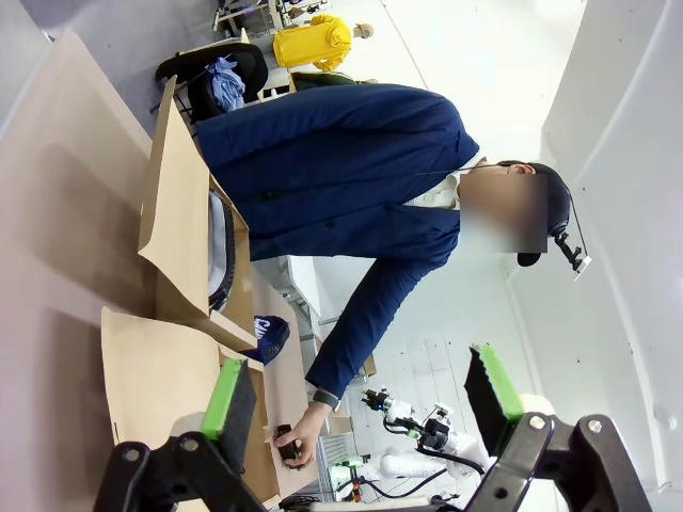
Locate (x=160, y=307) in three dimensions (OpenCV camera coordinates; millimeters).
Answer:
(-247, 63, 487)

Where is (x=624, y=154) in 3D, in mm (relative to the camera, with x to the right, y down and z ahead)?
(1966, -746, 2100)

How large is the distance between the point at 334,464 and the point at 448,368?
1.73m

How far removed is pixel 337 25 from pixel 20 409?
9.933ft

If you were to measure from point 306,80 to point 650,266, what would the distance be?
9.362 feet

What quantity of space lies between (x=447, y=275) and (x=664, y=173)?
2.61m

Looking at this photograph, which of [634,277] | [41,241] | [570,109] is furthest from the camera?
[570,109]

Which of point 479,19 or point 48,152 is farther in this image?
point 479,19

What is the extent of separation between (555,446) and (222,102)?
251.6 centimetres

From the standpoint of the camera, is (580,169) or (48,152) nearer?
(48,152)

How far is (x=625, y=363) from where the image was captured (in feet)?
7.31

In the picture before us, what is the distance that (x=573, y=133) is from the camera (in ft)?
8.93

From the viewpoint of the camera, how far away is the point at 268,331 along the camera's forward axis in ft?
2.89

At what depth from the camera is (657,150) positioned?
5.712 ft

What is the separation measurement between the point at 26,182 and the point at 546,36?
146.68 inches

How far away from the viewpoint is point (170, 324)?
0.39 metres

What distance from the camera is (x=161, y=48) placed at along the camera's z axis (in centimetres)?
215.4

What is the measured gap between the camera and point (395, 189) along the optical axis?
2.632 ft

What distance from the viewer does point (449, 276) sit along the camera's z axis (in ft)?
13.44

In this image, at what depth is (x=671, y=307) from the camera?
176.3cm

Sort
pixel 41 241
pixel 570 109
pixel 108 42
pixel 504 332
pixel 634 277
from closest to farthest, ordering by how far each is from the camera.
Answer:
pixel 41 241
pixel 108 42
pixel 634 277
pixel 570 109
pixel 504 332

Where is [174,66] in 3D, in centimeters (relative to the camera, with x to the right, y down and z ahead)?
(-107.0, -125.1, 210.6)

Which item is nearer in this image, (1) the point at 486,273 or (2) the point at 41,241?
(2) the point at 41,241
